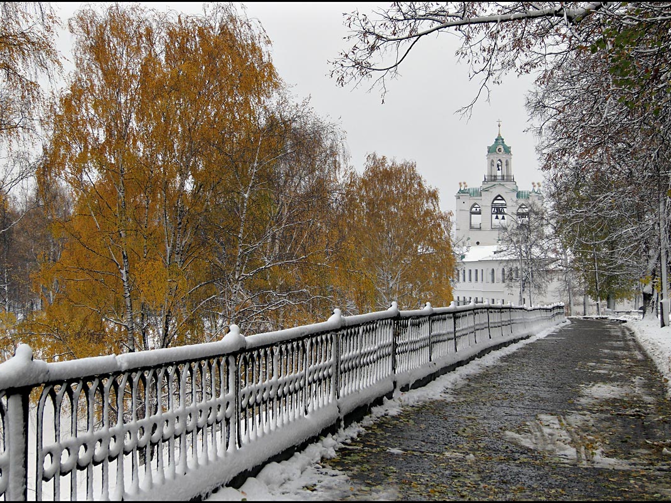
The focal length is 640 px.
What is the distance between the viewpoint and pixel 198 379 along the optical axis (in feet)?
50.1

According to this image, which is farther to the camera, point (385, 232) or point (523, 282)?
point (523, 282)

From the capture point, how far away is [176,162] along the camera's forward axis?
54.6 ft

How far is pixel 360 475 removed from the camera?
18.4 feet

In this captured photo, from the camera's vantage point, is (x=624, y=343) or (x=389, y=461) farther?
(x=624, y=343)

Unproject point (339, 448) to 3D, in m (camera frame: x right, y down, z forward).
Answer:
(0.04, 2.02, 6.56)

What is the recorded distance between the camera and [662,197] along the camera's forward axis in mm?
18184

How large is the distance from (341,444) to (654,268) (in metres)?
34.7

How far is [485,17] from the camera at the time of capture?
31.7 ft

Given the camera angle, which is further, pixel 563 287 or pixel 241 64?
pixel 563 287

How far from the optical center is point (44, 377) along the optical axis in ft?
10.8

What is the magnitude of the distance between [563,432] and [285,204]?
12660 mm

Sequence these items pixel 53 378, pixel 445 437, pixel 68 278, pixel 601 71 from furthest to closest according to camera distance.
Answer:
1. pixel 68 278
2. pixel 601 71
3. pixel 445 437
4. pixel 53 378

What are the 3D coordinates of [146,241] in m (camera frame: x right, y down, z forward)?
(-4.82, -0.26, 16.20)

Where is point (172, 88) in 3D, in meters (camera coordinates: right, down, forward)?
(-4.24, -4.26, 16.59)

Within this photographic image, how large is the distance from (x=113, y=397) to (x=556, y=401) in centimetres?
1026

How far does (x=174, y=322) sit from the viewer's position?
16.2 metres

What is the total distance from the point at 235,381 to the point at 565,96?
11317 mm

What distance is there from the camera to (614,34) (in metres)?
8.23

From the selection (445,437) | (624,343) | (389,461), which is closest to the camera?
(389,461)

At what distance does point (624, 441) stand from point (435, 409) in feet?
8.26

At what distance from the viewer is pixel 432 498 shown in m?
5.02

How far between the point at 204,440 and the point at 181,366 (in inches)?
24.1
